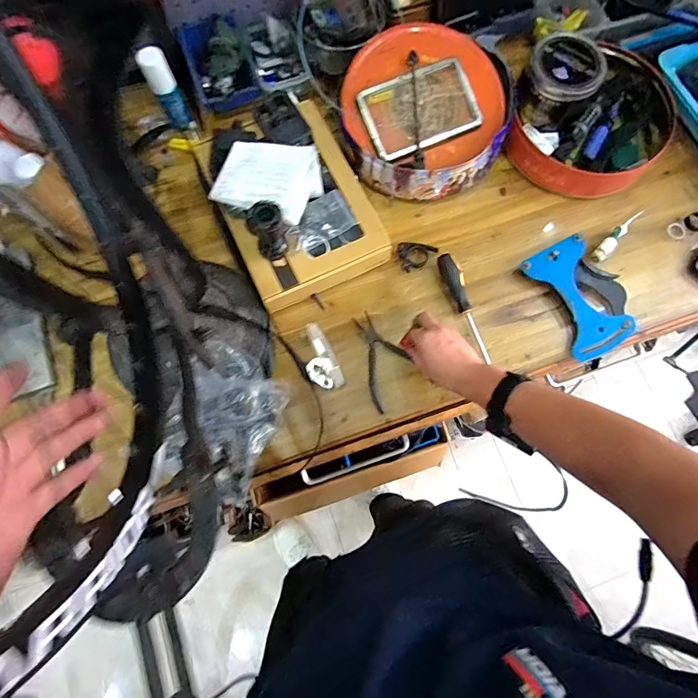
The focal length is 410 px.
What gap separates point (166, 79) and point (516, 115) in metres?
0.602

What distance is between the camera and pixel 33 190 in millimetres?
556

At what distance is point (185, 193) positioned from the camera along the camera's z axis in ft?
2.453

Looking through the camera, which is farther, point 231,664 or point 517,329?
point 231,664

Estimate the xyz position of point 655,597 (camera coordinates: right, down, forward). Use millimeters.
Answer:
(250, 203, 333)

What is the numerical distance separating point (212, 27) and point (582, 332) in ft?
2.754

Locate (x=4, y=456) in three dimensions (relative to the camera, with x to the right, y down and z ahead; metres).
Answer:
(-0.208, 0.065, 0.247)

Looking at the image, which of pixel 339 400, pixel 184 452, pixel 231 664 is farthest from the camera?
pixel 231 664

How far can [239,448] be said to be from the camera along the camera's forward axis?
605mm

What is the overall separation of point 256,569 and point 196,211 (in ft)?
3.743

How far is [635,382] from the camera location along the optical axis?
1.470 metres

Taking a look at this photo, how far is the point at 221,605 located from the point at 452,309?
120.4cm

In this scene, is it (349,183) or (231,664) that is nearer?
(349,183)

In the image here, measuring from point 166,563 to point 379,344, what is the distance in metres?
0.455

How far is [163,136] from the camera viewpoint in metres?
0.757

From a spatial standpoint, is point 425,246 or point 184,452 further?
point 425,246

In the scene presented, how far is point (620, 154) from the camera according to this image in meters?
0.733

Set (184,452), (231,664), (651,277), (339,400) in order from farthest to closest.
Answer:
(231,664)
(651,277)
(339,400)
(184,452)

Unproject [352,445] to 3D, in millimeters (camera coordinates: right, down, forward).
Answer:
(6, 157, 663)

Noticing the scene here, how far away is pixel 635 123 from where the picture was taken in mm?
746

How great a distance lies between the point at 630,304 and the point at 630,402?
95.5cm

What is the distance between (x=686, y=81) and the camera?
0.749 m

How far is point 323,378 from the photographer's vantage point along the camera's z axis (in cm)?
64.7
